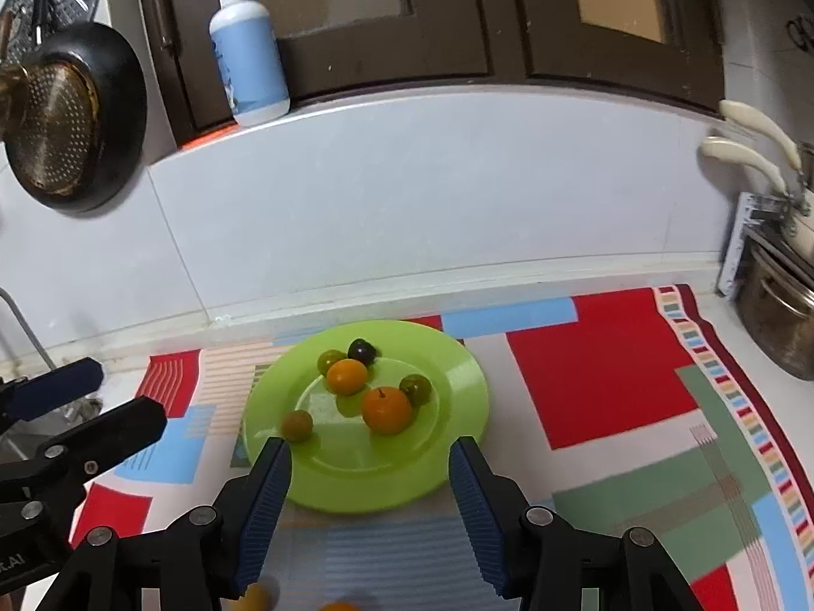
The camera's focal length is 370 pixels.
How wide does the small orange at (346,378) measure? No need to be exact.
=> I'd estimate 0.04 m.
What distance separates the patterned cloth at (625,419) from the green plate at (346,470)? No need to be exact.
=> My estimate is 0.25 m.
Tell me how far into the scene the green plate at (346,470) sits, measured from the camera. No need to be exact.
=> Depth: 0.28 m.
How far into the scene is the small orange at (346,378), counting from the camera? No need to be exact.
=> 0.33 m.
What depth would a depth sensor at the camera report for the patterned cloth at (625,419)? No need to be exact.
=> 0.27 m or so.
